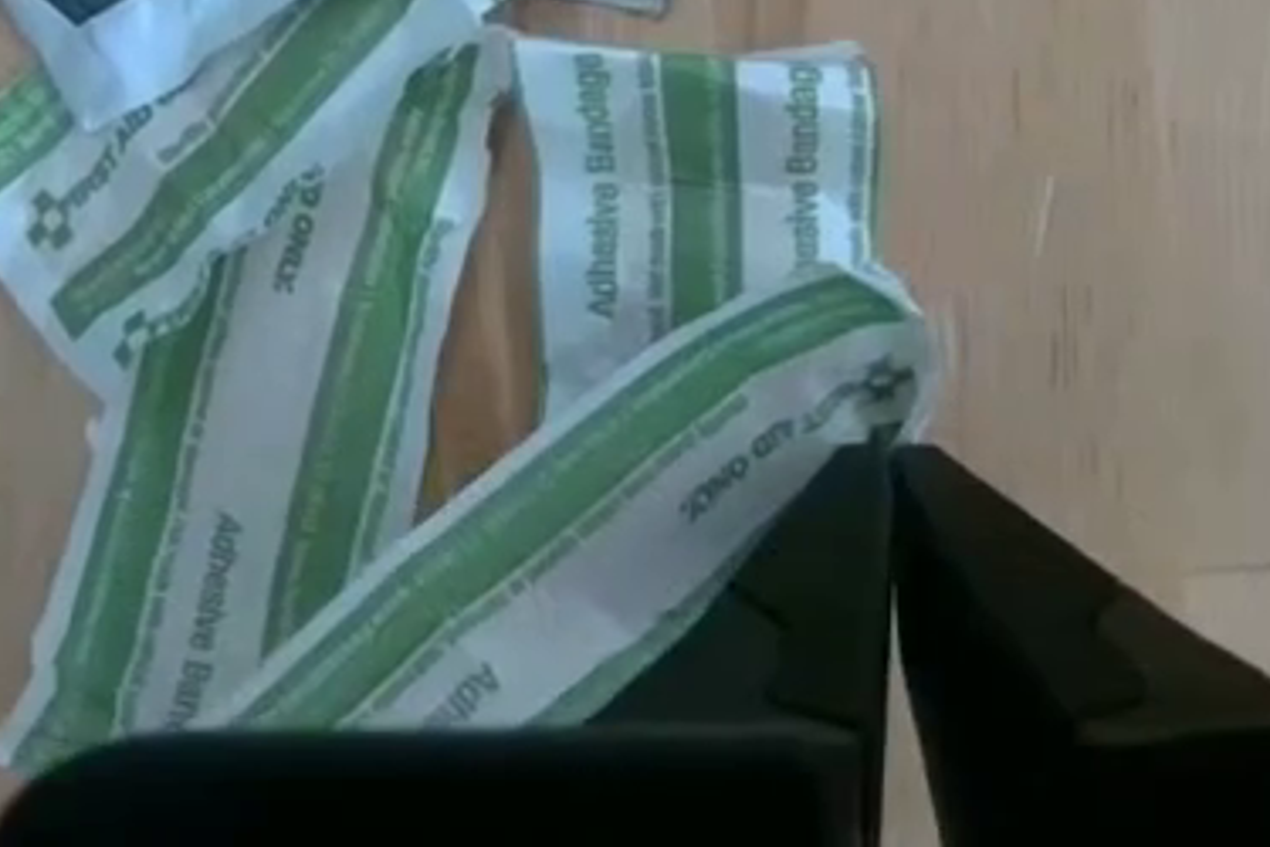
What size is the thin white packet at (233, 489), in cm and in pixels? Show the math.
Physical span ≈ 7.6 cm
Edge pixels: (6, 763), (485, 188)
Apparent span = √((485 - 6)² + (763 - 188)²) = 748 px
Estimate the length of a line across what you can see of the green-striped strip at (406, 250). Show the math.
Physical span ≈ 5.5 cm
Edge pixels: (329, 597), (449, 58)
Apparent span = √((449 - 329)² + (597 - 58)²) = 552 px
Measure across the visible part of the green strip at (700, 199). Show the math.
Physical span ≈ 2.6 cm
Edge pixels: (699, 317), (702, 59)
Apparent span = √((702 - 699)² + (317 - 59)²) = 258 px
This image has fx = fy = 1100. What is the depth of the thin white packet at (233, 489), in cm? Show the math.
Distance from the camera = focal length · physical span / apparent span = 1100 · 7.6 / 748 = 11.2 cm
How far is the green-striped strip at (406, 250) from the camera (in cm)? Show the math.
Distance from the camera = focal length · physical span / apparent span = 1100 · 5.5 / 552 = 11.0 cm
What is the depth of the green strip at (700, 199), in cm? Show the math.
Distance from the camera = focal length · physical span / apparent span = 1100 · 2.6 / 258 = 11.1 cm
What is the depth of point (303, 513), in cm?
10.8
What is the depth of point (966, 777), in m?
0.077
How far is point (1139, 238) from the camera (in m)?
0.110
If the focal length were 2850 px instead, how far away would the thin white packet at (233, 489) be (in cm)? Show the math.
Distance from the camera = focal length · physical span / apparent span = 2850 · 7.6 / 748 = 29.0 cm
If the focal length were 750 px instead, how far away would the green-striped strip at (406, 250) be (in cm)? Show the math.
Distance from the camera = focal length · physical span / apparent span = 750 · 5.5 / 552 = 7.5 cm
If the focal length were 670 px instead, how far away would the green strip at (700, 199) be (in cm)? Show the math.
Distance from the camera = focal length · physical span / apparent span = 670 · 2.6 / 258 = 6.8 cm
